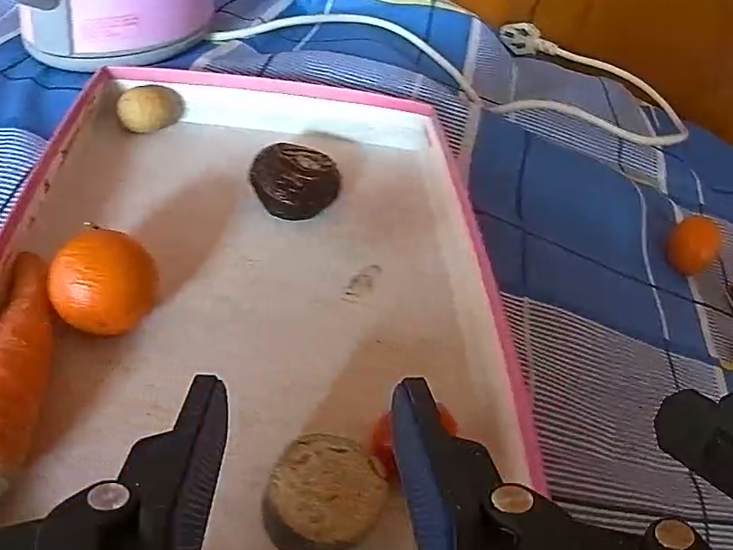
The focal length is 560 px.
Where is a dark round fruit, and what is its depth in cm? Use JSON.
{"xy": [296, 181], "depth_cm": 24.5}
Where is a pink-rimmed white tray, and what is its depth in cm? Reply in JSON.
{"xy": [414, 256], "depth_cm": 25.3}
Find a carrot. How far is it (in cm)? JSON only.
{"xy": [0, 384], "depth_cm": 14.7}
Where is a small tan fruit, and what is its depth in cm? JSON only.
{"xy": [149, 109], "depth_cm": 27.7}
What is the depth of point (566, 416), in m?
0.208
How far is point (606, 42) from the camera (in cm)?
45.4
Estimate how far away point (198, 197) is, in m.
0.258
